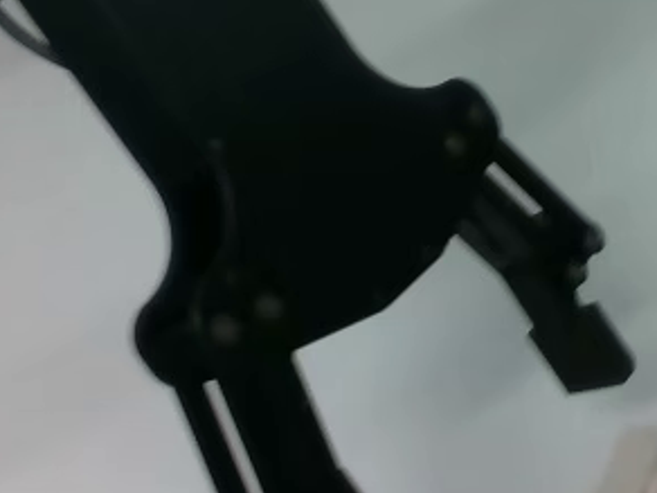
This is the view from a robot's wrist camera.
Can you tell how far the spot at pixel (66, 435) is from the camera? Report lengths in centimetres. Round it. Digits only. 45
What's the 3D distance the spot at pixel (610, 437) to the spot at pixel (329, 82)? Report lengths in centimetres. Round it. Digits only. 15
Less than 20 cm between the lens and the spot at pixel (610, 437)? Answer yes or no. no
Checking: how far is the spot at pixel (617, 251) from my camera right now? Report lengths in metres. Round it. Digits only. 0.39
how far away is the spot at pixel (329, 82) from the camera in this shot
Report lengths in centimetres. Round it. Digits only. 24
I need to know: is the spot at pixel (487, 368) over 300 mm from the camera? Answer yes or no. yes
